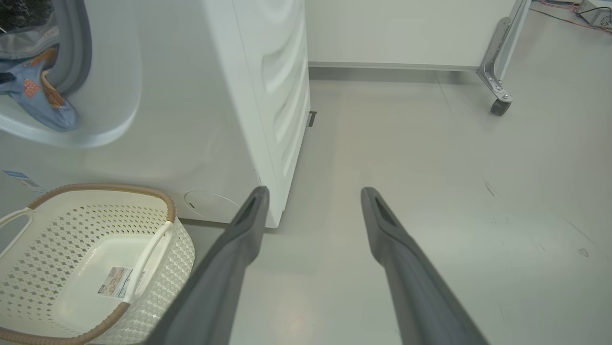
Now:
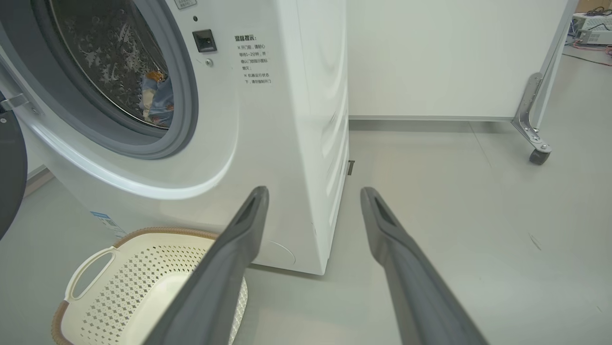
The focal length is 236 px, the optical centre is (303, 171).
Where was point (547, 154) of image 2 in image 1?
[508, 104]
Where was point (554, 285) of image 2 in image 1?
[504, 229]
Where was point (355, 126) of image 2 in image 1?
[318, 75]
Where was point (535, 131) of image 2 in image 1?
[499, 82]
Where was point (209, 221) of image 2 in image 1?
[138, 174]
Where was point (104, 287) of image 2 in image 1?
[23, 253]
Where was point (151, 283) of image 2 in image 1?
[86, 247]
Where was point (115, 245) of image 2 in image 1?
[31, 206]
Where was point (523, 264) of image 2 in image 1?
[476, 209]
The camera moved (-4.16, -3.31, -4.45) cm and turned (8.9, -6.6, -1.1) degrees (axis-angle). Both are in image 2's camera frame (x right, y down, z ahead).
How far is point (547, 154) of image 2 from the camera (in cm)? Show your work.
Match in image 1: (508, 104)
Lens distortion: too large to triangulate
Depth ~ 65.5 cm
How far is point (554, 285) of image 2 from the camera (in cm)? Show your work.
Match in image 1: (504, 229)
Lens distortion: too large to triangulate
Depth ~ 41.9 cm
